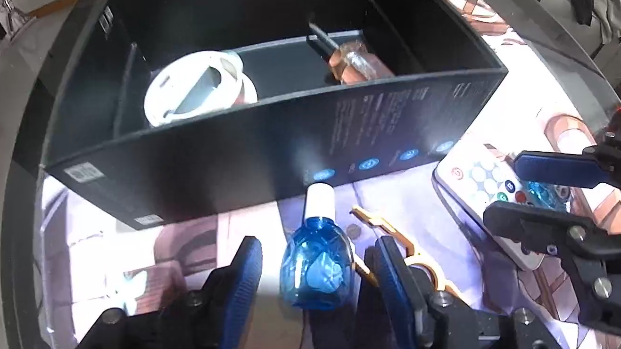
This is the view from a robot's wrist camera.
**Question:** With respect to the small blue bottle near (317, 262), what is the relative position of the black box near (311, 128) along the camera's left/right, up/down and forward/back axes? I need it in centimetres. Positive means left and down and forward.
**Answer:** (0.1, -5.0, -1.7)

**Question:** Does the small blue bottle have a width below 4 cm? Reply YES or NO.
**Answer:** YES

